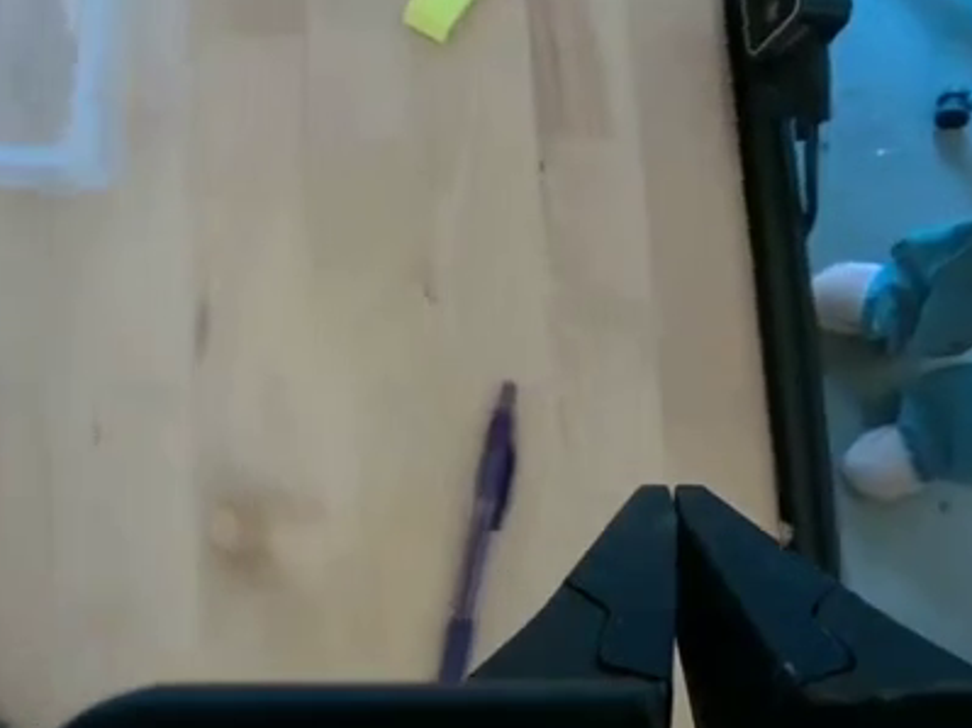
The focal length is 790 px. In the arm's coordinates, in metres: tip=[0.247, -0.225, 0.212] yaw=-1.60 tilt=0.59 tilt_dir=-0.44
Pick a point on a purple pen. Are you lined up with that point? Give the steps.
Purple pen: pixel (483, 519)
Spot straight below the gripper: (480, 539)
Gap right in the image ≈ 0.001 m
Gap up in the image ≈ 0.008 m
Image right, in the arm's axes = (cos(yaw), sin(yaw)) = (cos(-1.60), sin(-1.60)) = (-0.029, -1.000)
Image up, in the arm's axes = (-sin(yaw), cos(yaw)) = (1.000, -0.029)
Move = gap right * image right + gap up * image up = 0.001 * (-0.029, -1.000) + 0.008 * (1.000, -0.029) = (0.008, -0.001) m
Target = tip + move = (0.247, -0.225) + (0.008, -0.001) = (0.255, -0.226) m
Length of the move = sqrt(0.008^2 + (-0.001)^2) = 0.008 m
Lined up (within 0.02 m)? 0.008 < 0.02, so yes
